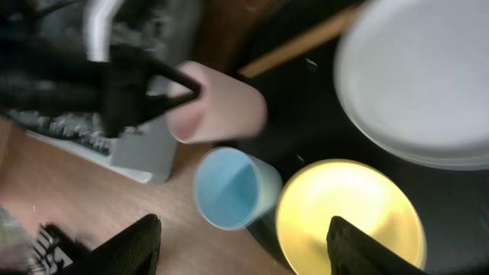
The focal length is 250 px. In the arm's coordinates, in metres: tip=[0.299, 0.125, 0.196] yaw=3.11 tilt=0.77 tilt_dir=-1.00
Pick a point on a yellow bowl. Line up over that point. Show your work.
Yellow bowl: pixel (338, 187)
Where the gripper would land: (331, 199)
Offset right in the picture ≈ 0.009 m
Offset up in the picture ≈ 0.013 m
Picture right, in the arm's axes = (cos(yaw), sin(yaw)) = (cos(3.11), sin(3.11)) = (-1.000, 0.032)
Picture up, in the arm's axes = (-sin(yaw), cos(yaw)) = (-0.032, -1.000)
Move = offset right × picture right + offset up × picture up = 0.009 × (-1.000, 0.032) + 0.013 × (-0.032, -1.000) = (-0.009, -0.013) m
Goal = tip + move = (0.299, 0.125) + (-0.009, -0.013) = (0.290, 0.112) m
Length of the move = √((-0.009)² + (-0.013)²) = 0.016 m
Lined up already (within 0.02 m)? 0.016 < 0.02, so yes
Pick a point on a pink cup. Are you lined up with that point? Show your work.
Pink cup: pixel (225, 115)
Where the gripper would land: (331, 199)
Offset right in the picture ≈ -0.087 m
Offset up in the picture ≈ 0.084 m
Picture right, in the arm's axes = (cos(yaw), sin(yaw)) = (cos(3.11), sin(3.11)) = (-1.000, 0.032)
Picture up, in the arm's axes = (-sin(yaw), cos(yaw)) = (-0.032, -1.000)
Move = offset right × picture right + offset up × picture up = -0.087 × (-1.000, 0.032) + 0.084 × (-0.032, -1.000) = (0.084, -0.087) m
Goal = tip + move = (0.299, 0.125) + (0.084, -0.087) = (0.383, 0.038) m
Length of the move = √(0.084² + (-0.087)²) = 0.121 m
Lined up (within 0.02 m)? 0.121 ≥ 0.02, so no
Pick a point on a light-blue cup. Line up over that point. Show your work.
Light-blue cup: pixel (238, 182)
Where the gripper would land: (331, 199)
Offset right in the picture ≈ -0.101 m
Offset up in the picture ≈ 0.018 m
Picture right, in the arm's axes = (cos(yaw), sin(yaw)) = (cos(3.11), sin(3.11)) = (-1.000, 0.032)
Picture up, in the arm's axes = (-sin(yaw), cos(yaw)) = (-0.032, -1.000)
Move = offset right × picture right + offset up × picture up = -0.101 × (-1.000, 0.032) + 0.018 × (-0.032, -1.000) = (0.100, -0.021) m
Goal = tip + move = (0.299, 0.125) + (0.100, -0.021) = (0.399, 0.104) m
Length of the move = √(0.100² + (-0.021)²) = 0.102 m
Lined up already (within 0.02 m)? 0.102 ≥ 0.02, so no
